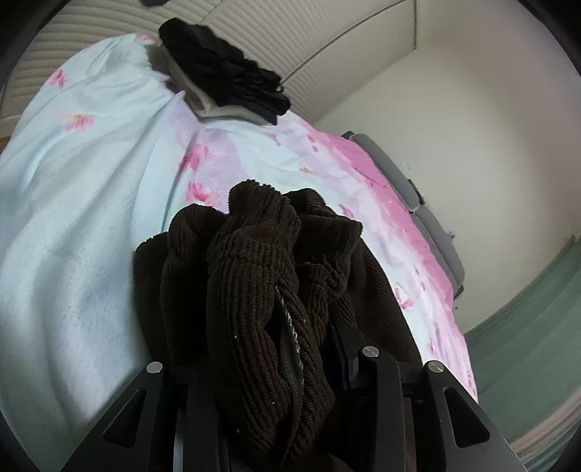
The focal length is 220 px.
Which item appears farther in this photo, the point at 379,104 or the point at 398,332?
the point at 379,104

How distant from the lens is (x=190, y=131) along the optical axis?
8.92 inches

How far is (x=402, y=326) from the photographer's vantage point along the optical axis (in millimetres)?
110

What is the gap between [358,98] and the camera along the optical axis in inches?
78.23

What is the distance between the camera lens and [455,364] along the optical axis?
19.95 inches

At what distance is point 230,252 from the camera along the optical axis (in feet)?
0.209

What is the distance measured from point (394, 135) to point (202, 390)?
2508 millimetres

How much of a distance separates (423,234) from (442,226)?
46.1 centimetres

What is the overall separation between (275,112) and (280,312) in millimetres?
509

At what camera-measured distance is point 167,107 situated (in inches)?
7.34

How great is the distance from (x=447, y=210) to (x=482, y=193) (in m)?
0.481

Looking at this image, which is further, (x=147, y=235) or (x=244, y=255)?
(x=147, y=235)

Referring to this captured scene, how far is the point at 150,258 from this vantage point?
0.092 metres

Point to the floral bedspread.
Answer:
(80, 218)

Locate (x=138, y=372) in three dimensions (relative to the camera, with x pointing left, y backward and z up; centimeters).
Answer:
(6.5, -6.6, -5.1)

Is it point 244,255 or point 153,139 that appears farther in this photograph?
point 153,139

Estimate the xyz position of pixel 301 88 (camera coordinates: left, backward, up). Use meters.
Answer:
(-0.075, -1.551, 1.389)

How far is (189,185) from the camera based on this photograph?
17.0 cm
